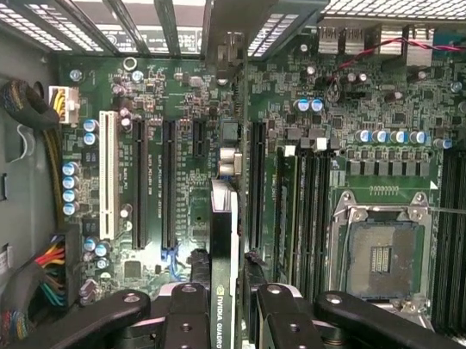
Operator: Suppose a sheet of paper hides the photo's left half. Would most of the processor socket be hidden?
Robot: no
Operator: If something moved straight from the lens to each object at the same pace, which trip, to the gpu or the processor socket, would be quicker?
Robot: the gpu
Operator: For the processor socket and the gpu to be equally far from the camera by moving only the processor socket, should the processor socket go toward the camera or away from the camera?
Robot: toward the camera
Operator: Would it be a mistake to describe the gpu as being to the right of the processor socket in this photo?
Robot: yes
